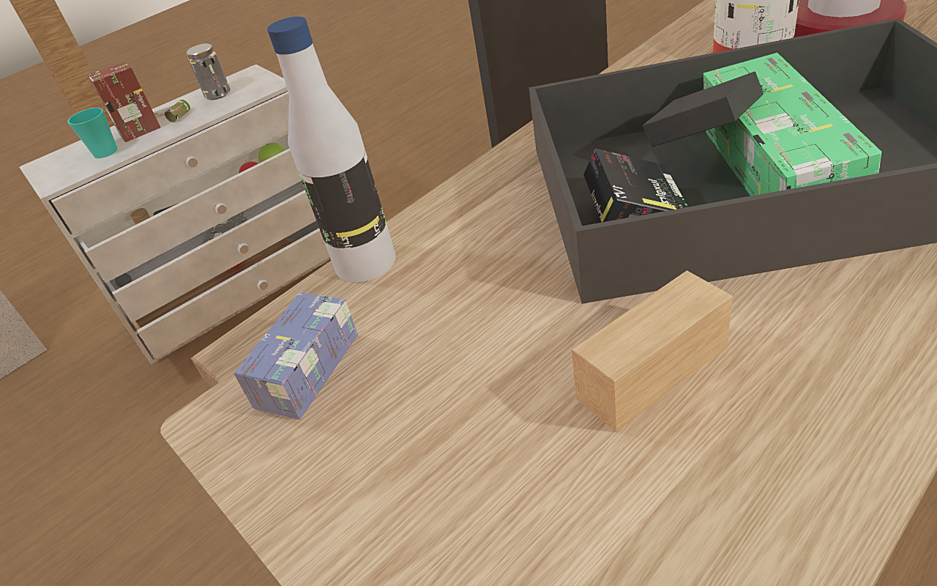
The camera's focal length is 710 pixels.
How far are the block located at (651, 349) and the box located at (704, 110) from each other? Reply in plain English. roughly 265 mm
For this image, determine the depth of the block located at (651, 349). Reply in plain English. Somewhere near 468 mm.
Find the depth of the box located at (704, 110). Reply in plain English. Estimated at 621 mm.
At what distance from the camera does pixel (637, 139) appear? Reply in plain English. 763 mm or so.
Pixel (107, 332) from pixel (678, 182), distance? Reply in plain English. I get 1919 mm.
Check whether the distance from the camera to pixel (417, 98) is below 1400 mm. nope
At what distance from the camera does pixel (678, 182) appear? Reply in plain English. That's 690 mm.
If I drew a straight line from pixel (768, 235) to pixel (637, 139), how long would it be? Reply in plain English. roughly 245 mm
